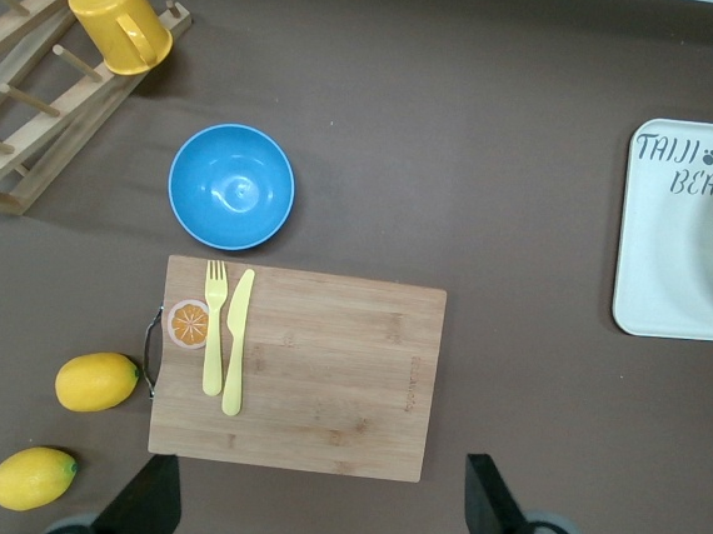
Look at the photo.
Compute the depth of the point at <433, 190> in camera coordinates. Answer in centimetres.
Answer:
58.7 cm
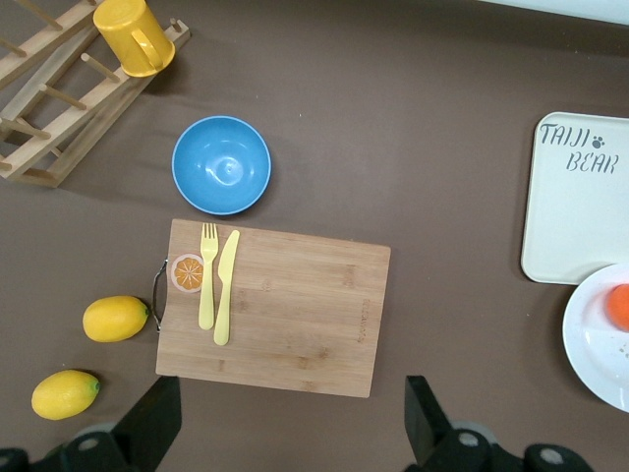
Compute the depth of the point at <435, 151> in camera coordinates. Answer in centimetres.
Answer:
58.6 cm
